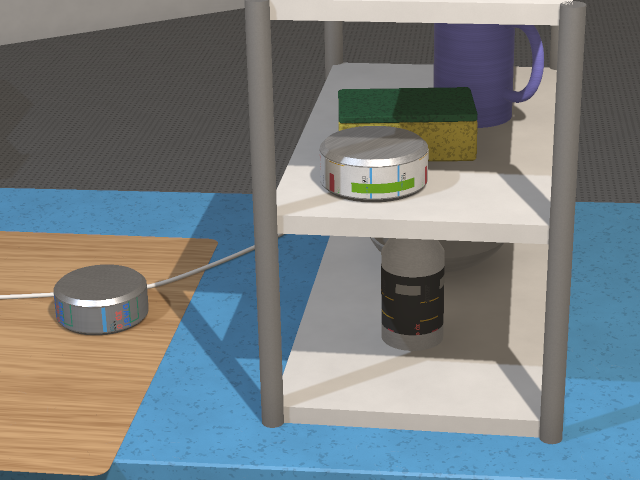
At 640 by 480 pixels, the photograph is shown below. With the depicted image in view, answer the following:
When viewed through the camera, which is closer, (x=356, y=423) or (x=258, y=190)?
(x=258, y=190)

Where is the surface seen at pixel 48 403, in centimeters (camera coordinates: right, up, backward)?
(-22.5, -13.5, -121.2)

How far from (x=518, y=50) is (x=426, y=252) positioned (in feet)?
10.681

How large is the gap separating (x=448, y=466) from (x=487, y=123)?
0.320 m

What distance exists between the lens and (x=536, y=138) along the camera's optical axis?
1.246 m

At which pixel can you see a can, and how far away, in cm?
[101, 299], 130.9 cm

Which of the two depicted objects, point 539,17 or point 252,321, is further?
point 252,321

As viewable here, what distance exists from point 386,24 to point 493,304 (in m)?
3.429

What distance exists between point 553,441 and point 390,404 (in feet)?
0.432

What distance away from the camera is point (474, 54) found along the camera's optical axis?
49.05 inches

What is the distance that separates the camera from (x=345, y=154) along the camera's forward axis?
1.120m

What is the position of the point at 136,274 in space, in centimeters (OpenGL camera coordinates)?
(-17.0, -3.2, -135.6)

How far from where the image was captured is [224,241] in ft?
4.948

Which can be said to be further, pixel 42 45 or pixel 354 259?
pixel 42 45

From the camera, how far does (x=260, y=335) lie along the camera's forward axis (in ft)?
3.741

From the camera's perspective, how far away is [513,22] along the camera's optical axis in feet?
3.340

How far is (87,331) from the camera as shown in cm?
131.6

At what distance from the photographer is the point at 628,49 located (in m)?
4.373
